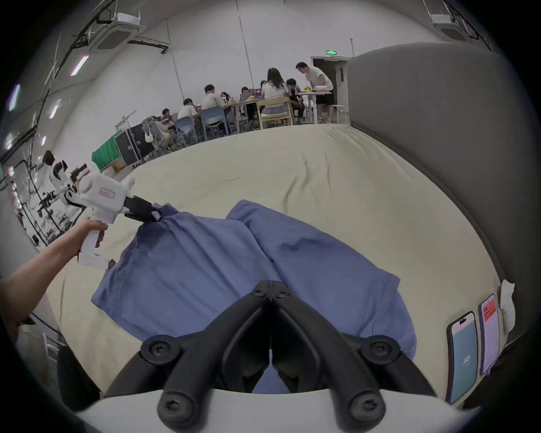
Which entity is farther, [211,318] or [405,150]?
[405,150]

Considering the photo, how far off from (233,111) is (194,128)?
2.972 ft

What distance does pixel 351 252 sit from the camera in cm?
23.1

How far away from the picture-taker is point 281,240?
0.26 meters

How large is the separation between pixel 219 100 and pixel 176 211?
2.97m

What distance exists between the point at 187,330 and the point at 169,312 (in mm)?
50

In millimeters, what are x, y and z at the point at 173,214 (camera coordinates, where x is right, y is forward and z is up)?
(-260, 384, 8)

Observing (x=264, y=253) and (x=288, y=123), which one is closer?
(x=264, y=253)

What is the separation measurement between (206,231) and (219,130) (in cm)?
326.6

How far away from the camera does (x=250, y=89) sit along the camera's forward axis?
360.8cm

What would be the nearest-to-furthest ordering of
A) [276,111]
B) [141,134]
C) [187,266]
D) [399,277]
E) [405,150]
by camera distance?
[399,277] < [187,266] < [405,150] < [276,111] < [141,134]

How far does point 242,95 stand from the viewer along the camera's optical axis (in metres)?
3.33

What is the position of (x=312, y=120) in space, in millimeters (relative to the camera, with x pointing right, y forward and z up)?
(1012, 3315, 2304)

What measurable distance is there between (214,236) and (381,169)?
0.53 metres

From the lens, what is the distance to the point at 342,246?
0.792 ft

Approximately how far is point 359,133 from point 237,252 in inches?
36.63

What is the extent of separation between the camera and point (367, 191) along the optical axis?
14.31 inches

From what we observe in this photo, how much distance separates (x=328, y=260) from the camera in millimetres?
230

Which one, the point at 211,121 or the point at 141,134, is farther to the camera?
the point at 141,134

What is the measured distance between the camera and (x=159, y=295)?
0.742 ft

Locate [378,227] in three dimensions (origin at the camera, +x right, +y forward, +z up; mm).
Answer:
(218, 277, -21)

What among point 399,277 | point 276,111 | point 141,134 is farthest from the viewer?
point 141,134

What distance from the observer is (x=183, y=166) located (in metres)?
0.75
